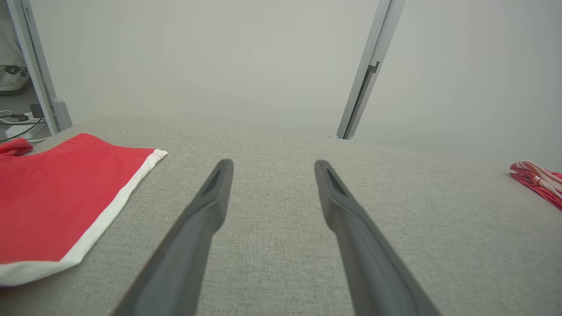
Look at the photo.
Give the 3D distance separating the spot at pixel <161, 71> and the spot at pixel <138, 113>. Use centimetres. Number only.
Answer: 18.1
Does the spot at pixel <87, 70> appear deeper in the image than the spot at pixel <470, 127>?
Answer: nope
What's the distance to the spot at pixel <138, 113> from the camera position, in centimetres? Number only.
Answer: 72.4
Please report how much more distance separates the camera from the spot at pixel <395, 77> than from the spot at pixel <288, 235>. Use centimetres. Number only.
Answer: 44.9
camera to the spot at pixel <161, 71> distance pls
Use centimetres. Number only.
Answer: 65.3
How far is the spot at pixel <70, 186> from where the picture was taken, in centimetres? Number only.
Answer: 22.8
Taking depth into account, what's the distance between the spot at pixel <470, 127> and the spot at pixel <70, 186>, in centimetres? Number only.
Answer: 106.4
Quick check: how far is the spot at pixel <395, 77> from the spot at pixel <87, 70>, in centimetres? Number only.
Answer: 96.8
